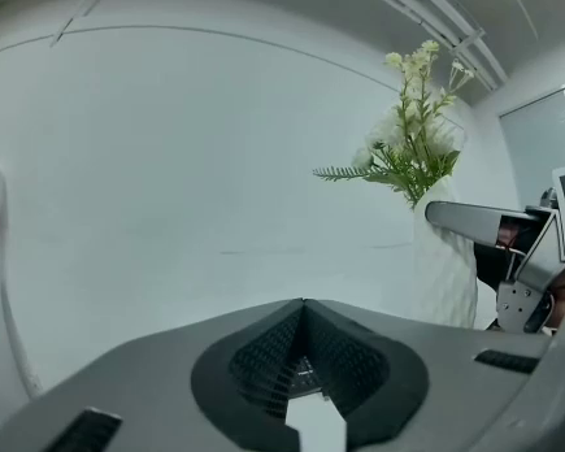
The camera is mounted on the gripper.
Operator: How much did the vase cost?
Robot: The photo can't show what it cost.
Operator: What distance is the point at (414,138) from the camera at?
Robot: About 6.8 in.
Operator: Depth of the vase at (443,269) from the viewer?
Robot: I'd say 6.7 in.
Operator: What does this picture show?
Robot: A wide-angle view past a dark gripper shows a white vase of white flowers and greenery beside a metallic robotic device, against a plain white wall.
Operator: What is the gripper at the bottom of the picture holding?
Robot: Nothing that can be seen.
